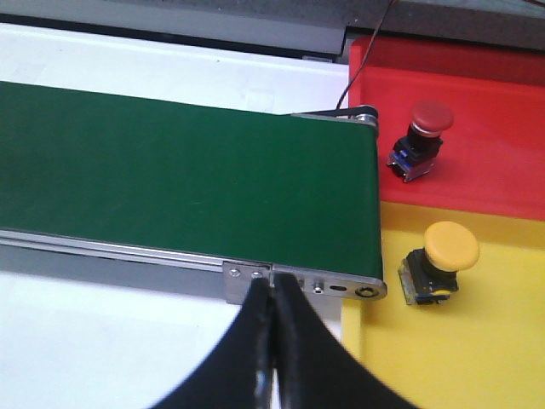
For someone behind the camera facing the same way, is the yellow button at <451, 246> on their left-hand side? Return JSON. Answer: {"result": "no"}
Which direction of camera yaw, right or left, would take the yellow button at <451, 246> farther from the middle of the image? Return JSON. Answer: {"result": "left"}
